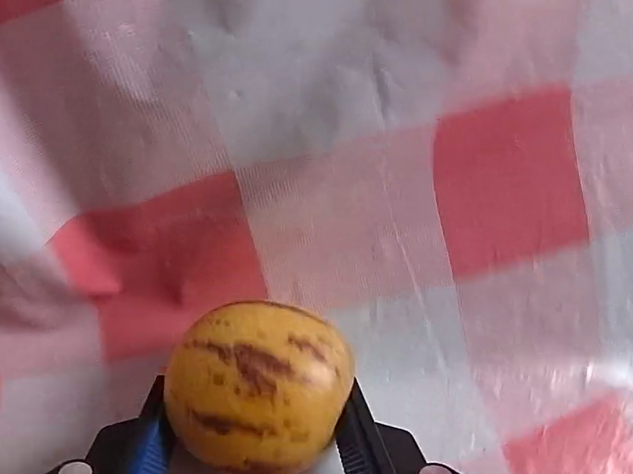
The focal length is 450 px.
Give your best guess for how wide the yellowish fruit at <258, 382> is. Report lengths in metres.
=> About 0.040 m.
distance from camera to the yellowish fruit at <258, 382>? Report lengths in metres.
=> About 0.092 m.
